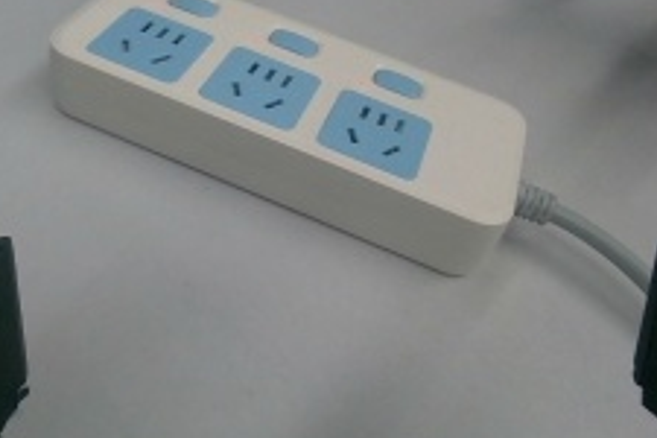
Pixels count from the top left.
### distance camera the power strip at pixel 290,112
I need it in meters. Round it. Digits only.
0.21

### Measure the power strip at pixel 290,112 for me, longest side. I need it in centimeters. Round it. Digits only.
16

